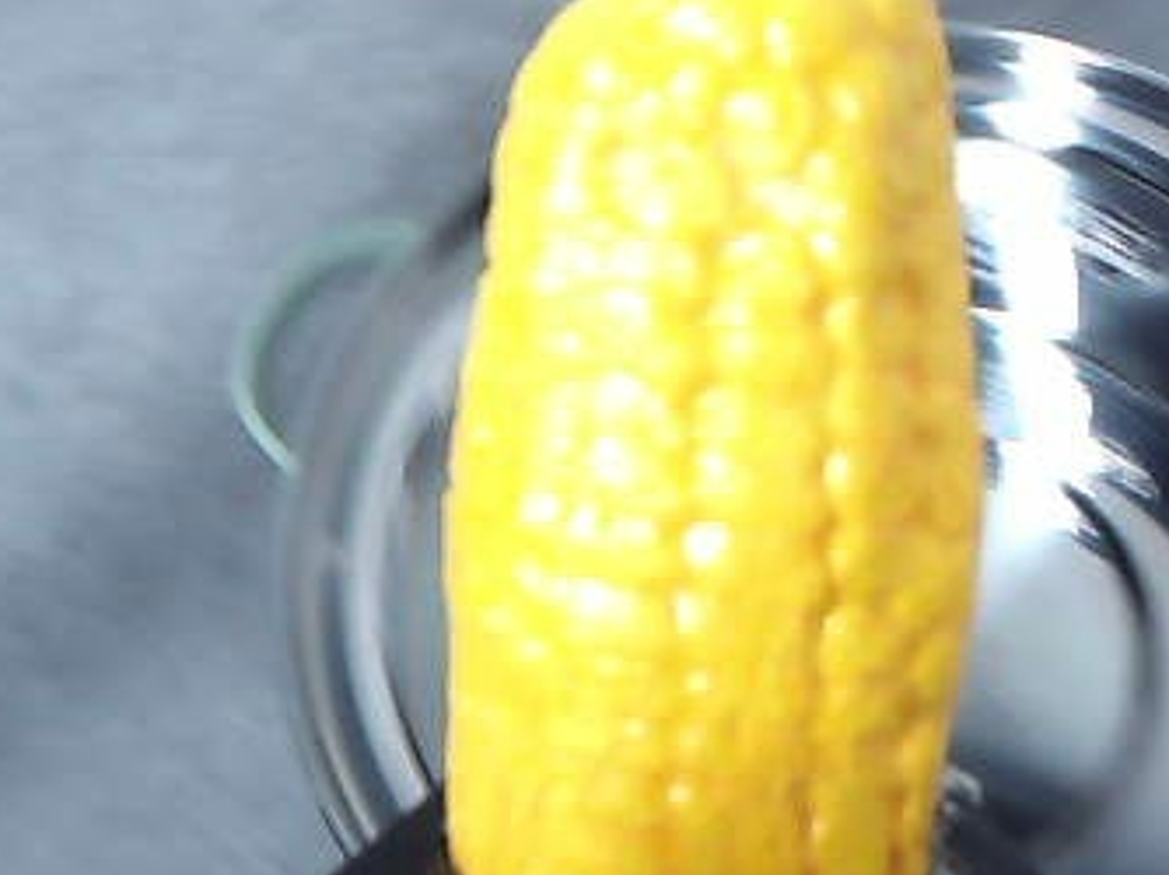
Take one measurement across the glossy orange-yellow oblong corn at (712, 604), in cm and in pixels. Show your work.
True size ≈ 3.5 cm
Edge pixels: (446, 596), (971, 613)
Size in pixels = √((971 − 446)² + (613 − 596)²) = 525 px
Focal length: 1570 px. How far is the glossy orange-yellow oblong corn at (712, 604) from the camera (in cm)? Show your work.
Depth = focal length × true size / size in pixels = 1570 × 3.5 / 525 = 10.5 cm
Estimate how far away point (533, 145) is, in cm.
10.0
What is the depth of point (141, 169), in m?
0.57
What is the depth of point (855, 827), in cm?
10.2
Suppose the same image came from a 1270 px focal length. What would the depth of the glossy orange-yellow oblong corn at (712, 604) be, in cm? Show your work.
Depth = focal length × true size / size in pixels = 1270 × 3.5 / 525 = 8.5 cm
